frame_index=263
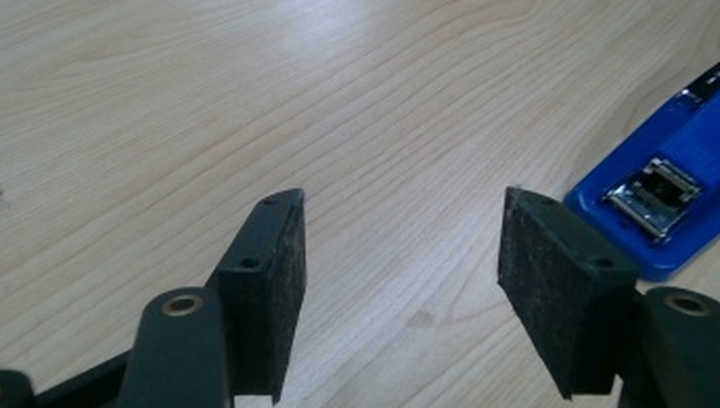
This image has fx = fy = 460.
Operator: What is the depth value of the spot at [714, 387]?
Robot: 5.2 centimetres.
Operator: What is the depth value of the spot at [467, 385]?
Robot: 15.9 centimetres.
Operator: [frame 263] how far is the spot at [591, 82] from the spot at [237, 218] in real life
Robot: 19.2 centimetres.
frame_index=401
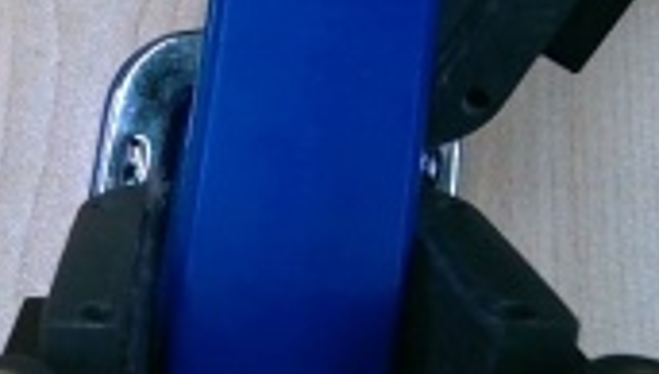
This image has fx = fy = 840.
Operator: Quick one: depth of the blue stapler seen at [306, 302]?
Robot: 7.5 centimetres.
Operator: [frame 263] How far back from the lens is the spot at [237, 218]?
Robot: 19.5 centimetres.
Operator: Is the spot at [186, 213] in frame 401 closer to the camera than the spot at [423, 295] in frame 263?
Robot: Yes.
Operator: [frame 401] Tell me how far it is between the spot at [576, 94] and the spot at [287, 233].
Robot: 9.1 centimetres.
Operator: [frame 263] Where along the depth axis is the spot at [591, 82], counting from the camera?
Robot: 23.8 centimetres.
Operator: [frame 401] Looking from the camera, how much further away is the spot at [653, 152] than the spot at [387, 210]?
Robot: 7.4 centimetres.
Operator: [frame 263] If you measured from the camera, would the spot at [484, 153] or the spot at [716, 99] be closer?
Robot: The spot at [716, 99].
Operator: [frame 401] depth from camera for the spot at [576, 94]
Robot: 15.2 centimetres.
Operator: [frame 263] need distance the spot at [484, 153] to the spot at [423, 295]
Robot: 7.7 centimetres.
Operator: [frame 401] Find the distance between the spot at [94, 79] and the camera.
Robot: 14.0 centimetres.
